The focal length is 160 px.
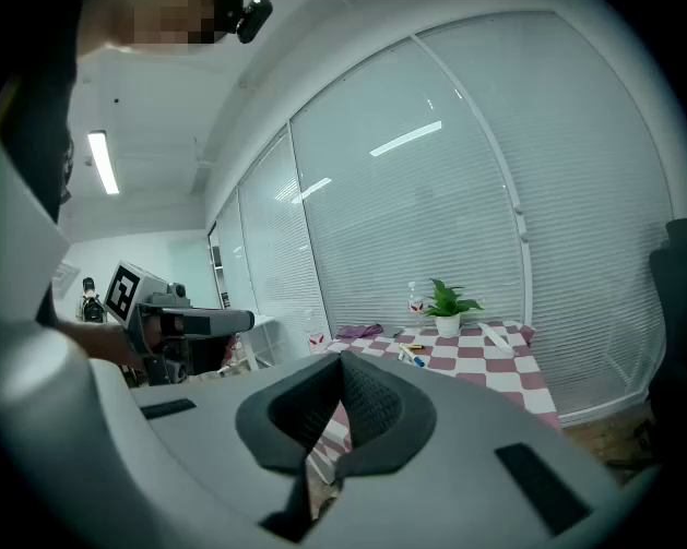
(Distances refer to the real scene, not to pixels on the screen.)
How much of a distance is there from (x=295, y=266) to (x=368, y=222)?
677 millimetres

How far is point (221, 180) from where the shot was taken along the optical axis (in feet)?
6.525

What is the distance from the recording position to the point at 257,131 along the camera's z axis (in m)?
1.314

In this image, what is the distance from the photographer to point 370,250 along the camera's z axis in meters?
0.872

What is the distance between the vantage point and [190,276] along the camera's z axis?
8.206 feet

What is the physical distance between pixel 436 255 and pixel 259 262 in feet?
5.136

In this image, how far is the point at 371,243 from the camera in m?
0.864

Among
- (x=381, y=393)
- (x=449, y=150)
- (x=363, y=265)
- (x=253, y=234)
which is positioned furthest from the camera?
(x=253, y=234)

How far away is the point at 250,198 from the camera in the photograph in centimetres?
154.4

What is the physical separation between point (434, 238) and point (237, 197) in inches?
84.40

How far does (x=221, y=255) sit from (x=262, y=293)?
4.851 ft

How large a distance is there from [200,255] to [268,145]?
2.712 m

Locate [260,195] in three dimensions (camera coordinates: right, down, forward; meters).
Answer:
(-0.812, -0.766, 1.419)

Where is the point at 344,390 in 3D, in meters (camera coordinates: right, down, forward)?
(0.001, 0.077, 0.097)

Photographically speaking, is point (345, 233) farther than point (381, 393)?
Yes

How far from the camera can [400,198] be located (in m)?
0.731

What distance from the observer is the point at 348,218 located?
91.7 centimetres

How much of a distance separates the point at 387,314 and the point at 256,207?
1566mm

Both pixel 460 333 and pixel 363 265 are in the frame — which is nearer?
pixel 460 333

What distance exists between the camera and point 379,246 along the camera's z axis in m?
0.839

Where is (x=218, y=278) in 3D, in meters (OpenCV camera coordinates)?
(-2.545, 0.101, 2.914)

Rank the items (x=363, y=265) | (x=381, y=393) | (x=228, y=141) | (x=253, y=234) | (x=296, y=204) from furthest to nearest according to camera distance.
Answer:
(x=228, y=141) > (x=253, y=234) > (x=296, y=204) > (x=363, y=265) > (x=381, y=393)

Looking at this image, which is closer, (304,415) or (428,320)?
(304,415)
